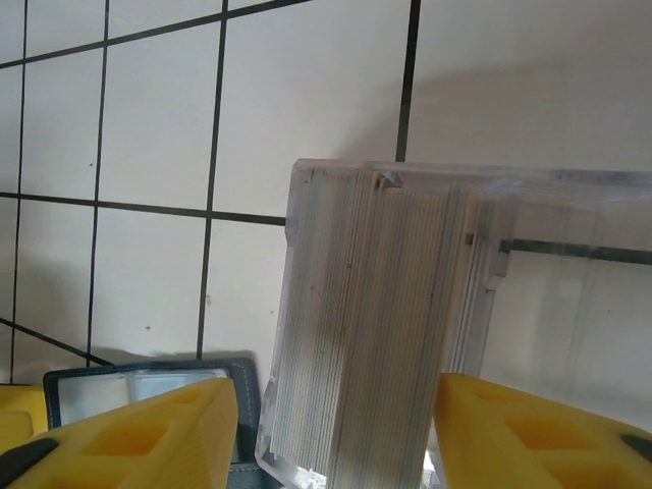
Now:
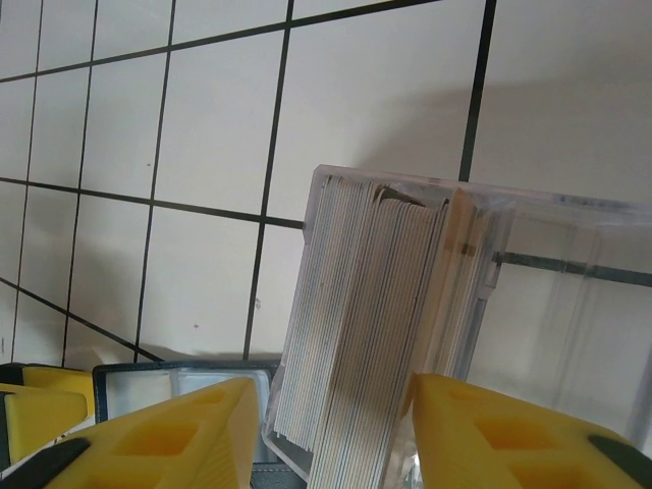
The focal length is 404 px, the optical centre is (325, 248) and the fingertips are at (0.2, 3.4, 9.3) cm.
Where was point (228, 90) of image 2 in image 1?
[168, 84]
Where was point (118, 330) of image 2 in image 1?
[68, 339]
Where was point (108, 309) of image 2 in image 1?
[57, 320]
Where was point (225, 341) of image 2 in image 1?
[179, 341]
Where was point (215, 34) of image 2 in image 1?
[151, 27]
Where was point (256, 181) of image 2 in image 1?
[200, 177]
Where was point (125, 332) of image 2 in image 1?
[76, 341]
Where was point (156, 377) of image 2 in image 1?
[111, 381]
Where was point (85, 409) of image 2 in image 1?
[30, 426]
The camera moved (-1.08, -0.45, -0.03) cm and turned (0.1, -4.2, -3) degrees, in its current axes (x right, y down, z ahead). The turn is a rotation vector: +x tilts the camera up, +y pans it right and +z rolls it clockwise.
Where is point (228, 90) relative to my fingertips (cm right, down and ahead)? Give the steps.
Same point in image 1: (168, 84)
Lens distortion: small, but the point shifts too little to triangulate reliably
Depth ≈ 22.6 cm
Right of the camera = (x − centre x) × depth / focal length = (228 − 325) × 22.6 / 404 = -5.4 cm
Down from the camera = (y − centre y) × depth / focal length = (90 − 248) × 22.6 / 404 = -8.8 cm
Offset = (right, down, depth) − fingertips = (-5.4, -8.8, 22.6) − (0.2, 3.4, 9.3) = (-5.6, -12.2, 13.3) cm
Between the fingers? no
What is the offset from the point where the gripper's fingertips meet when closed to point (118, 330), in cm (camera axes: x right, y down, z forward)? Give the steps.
Same point in image 1: (68, 339)
Lens distortion: small, but the point shifts too little to triangulate reliably
Depth ≈ 28.4 cm
Right of the camera ≈ -14.7 cm
Down from the camera ≈ 5.8 cm
Offset = (right, down, depth) − fingertips = (-14.7, 5.8, 28.4) − (0.2, 3.4, 9.3) = (-14.9, 2.4, 19.1) cm
Between the fingers? no
